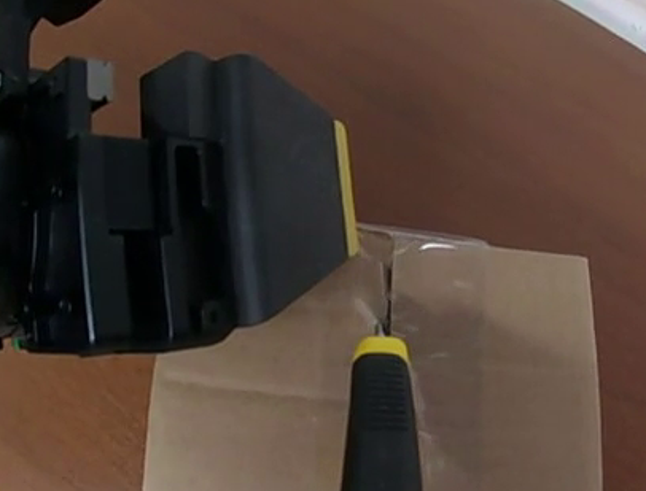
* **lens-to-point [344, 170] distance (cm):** 16.8
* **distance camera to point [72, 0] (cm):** 17.9
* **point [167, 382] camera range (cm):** 18.1
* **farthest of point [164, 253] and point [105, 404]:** point [105, 404]
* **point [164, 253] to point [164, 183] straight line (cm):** 1.4
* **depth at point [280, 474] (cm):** 17.1
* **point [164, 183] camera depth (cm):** 13.3
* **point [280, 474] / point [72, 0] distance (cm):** 14.6
